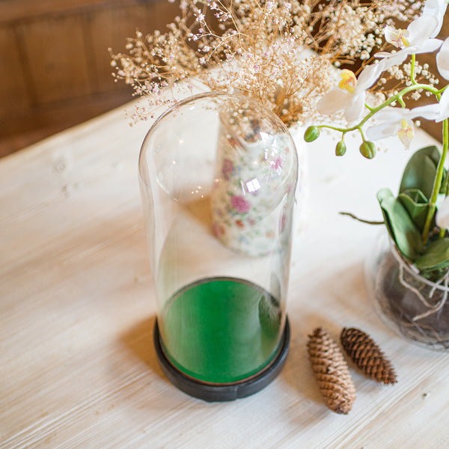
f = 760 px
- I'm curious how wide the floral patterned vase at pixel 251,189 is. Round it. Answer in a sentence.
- The span of the floral patterned vase at pixel 251,189 from edge to edge is 4 inches.
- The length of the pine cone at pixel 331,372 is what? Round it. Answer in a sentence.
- Judging from the image, the pine cone at pixel 331,372 is about 4 inches long.
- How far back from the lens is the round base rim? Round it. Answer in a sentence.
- The camera is separated from the round base rim by 31 inches.
